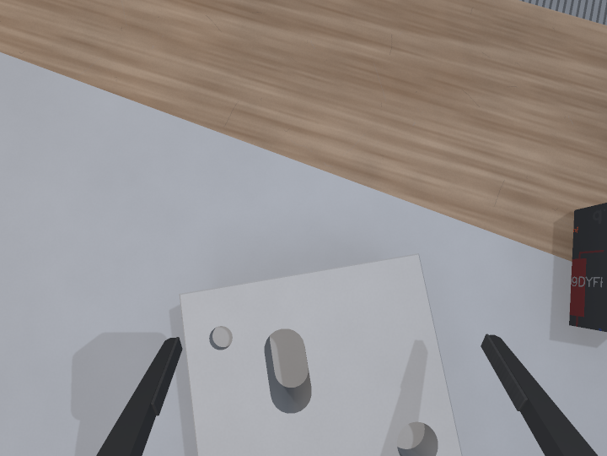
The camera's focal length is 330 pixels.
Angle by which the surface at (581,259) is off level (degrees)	90
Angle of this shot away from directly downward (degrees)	8
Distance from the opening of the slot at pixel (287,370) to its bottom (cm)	3
